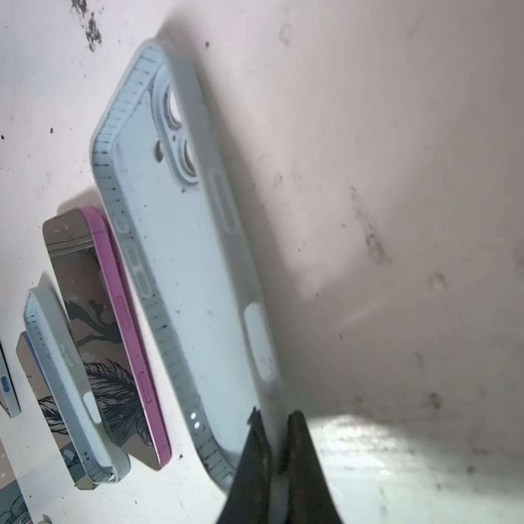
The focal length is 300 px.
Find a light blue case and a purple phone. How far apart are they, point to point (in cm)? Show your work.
Light blue case: at (156, 160), depth ≈ 11.5 cm
Purple phone: at (77, 235), depth ≈ 15.7 cm
Gap across the image ≈ 6.5 cm
Depth gap = 15.7 - 11.5 = 4.2 cm
Straight-line distance = √(gap across the image² + depth gap²) = √(6.5² + 4.2²) = 7.7 cm
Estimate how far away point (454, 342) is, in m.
0.072
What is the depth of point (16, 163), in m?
0.216
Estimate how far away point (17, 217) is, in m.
0.241
